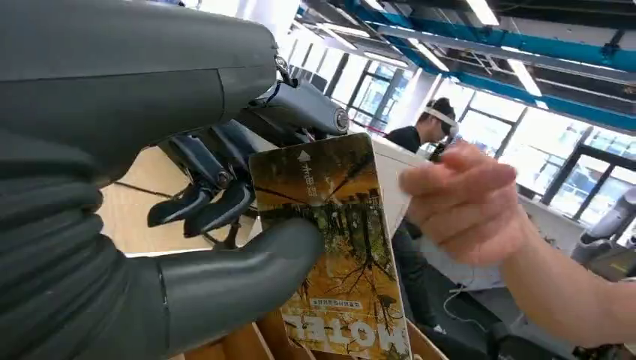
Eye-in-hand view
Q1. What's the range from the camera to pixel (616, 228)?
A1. 1.50 m from the camera.

